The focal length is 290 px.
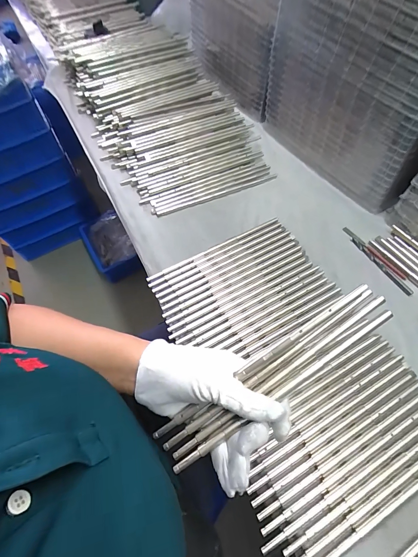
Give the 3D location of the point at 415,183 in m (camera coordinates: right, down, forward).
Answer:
(0.265, -0.122, 0.366)

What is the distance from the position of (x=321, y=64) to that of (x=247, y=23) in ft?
0.677

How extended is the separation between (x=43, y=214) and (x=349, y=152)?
1244 millimetres

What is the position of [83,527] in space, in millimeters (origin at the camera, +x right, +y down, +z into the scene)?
(-71, 140, 161)

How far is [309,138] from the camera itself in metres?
0.477

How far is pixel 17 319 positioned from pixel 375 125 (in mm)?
486

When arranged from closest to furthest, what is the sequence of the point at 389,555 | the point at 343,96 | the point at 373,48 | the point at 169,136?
1. the point at 389,555
2. the point at 373,48
3. the point at 343,96
4. the point at 169,136

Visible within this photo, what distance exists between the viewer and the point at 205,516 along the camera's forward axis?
0.357m

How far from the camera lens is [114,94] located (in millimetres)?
557

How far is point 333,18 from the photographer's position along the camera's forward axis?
352mm

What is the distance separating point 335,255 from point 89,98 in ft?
1.871

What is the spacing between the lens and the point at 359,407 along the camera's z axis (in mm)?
294

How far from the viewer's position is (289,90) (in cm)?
46.7

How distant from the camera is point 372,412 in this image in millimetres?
290

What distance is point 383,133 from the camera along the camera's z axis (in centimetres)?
36.9

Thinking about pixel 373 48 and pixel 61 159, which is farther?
pixel 61 159

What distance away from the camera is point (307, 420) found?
29.0 centimetres

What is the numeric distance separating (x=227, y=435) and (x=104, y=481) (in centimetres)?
9.3

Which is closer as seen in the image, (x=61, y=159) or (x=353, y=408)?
(x=353, y=408)

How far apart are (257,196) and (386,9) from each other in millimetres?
250

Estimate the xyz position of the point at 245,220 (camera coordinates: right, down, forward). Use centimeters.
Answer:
(5.6, -8.8, 43.6)

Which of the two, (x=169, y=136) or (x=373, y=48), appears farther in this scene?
(x=169, y=136)

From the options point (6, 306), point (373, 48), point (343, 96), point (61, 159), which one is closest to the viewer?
point (6, 306)
